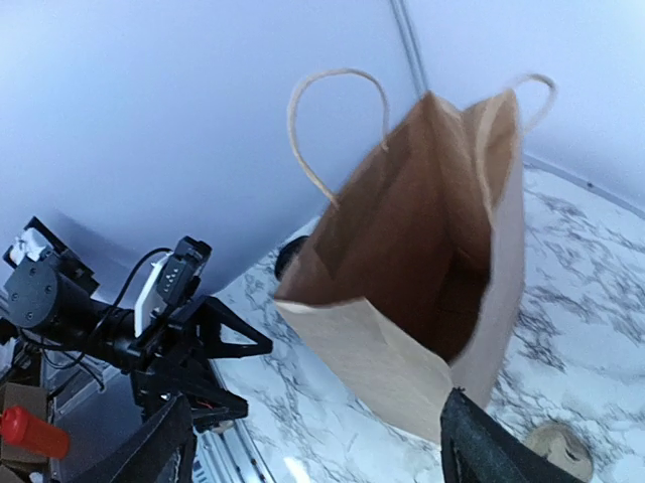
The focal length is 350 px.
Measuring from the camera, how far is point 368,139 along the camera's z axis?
2.559ft

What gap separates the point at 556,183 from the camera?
0.534 metres

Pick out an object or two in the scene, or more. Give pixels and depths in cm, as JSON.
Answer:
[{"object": "handle", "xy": [338, 111], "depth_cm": 70.4}]

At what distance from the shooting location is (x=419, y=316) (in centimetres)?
42.7

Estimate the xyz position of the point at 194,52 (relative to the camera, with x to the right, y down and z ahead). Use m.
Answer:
(-0.202, -0.312, 0.505)

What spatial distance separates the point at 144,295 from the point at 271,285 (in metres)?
0.408

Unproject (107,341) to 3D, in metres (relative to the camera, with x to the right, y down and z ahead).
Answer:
(-0.185, 0.092, 0.264)

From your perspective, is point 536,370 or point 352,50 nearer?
point 536,370

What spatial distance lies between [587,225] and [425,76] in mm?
510

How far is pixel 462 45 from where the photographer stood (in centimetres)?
59.3

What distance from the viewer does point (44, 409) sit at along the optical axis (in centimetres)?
65.0

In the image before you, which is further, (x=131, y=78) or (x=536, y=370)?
(x=131, y=78)

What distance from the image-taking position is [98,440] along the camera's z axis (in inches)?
21.14

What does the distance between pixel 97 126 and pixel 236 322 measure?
412 millimetres

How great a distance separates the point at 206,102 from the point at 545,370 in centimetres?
66.7

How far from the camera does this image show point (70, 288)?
0.750 ft

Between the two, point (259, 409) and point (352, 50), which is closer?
point (259, 409)

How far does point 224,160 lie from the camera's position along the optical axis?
0.625 meters
